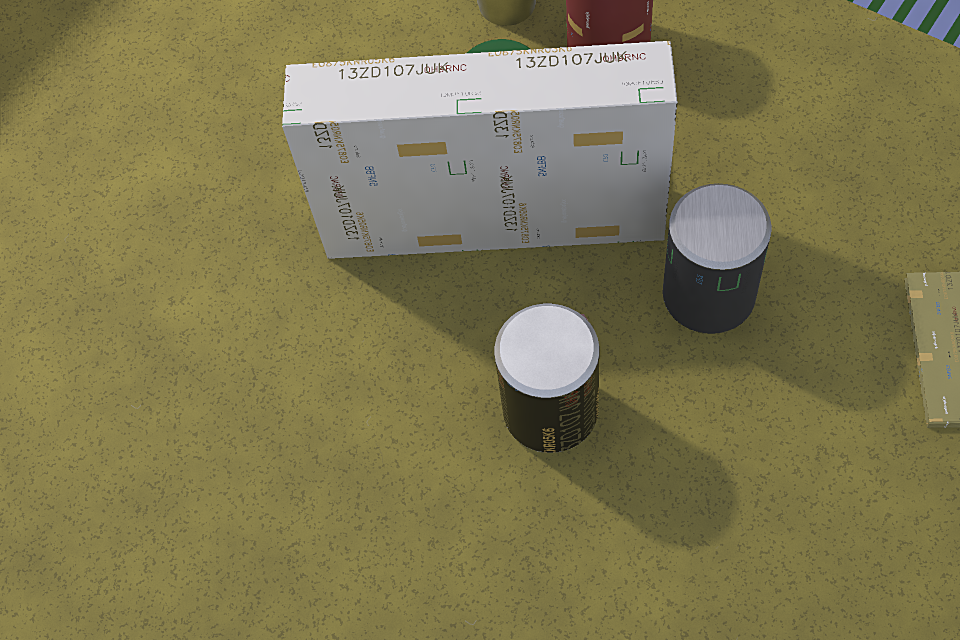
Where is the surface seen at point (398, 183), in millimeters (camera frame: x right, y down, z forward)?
(-62, -104, 1011)

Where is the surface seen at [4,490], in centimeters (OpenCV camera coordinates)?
(-37.0, 13.3, 103.2)

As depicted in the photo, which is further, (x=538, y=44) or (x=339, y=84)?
(x=538, y=44)

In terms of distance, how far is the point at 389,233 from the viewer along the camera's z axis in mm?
1075

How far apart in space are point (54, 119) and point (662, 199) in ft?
1.830

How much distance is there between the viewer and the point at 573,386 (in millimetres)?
919

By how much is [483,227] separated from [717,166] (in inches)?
8.38

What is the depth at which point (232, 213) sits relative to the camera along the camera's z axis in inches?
44.77

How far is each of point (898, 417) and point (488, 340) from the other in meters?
0.321

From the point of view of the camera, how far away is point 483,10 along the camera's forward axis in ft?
3.952

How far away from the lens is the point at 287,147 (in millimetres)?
1165

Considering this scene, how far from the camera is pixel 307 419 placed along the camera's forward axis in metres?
1.041

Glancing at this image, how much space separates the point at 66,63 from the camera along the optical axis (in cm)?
122.8

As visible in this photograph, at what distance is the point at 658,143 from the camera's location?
3.188ft

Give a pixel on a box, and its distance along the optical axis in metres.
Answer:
(485, 148), 0.973 metres

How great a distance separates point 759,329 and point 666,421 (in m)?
0.109

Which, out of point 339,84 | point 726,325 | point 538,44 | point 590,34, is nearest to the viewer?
point 339,84

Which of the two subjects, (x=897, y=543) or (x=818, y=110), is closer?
(x=897, y=543)
